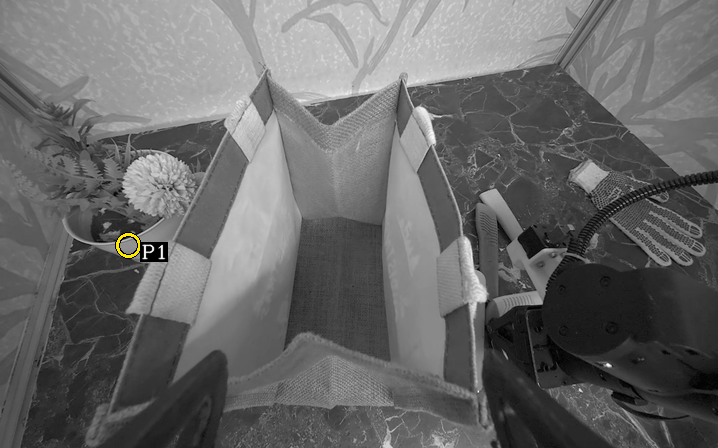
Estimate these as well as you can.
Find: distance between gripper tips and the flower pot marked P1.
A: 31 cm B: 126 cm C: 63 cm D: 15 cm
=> A
